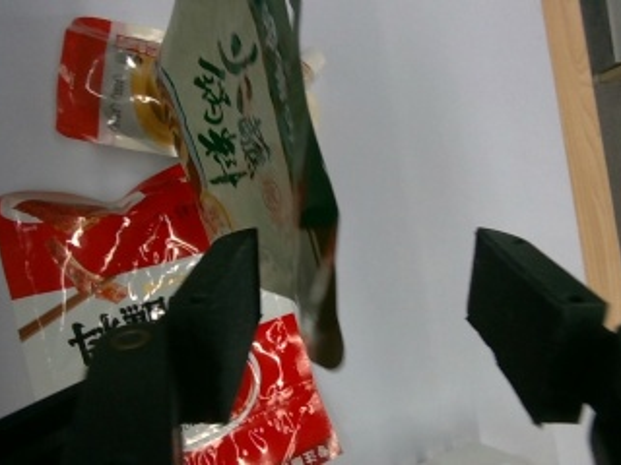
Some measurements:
Judging by eye, point (470, 61) is 375mm from the camera.
From the viewpoint of this photo, point (365, 128) is 334mm away.
Between point (51, 322) and point (315, 390), the one that comes first in depth is point (51, 322).
Point (365, 128) and point (51, 322) are 249mm apart.
Measured from the camera, point (431, 411) is 334mm away.
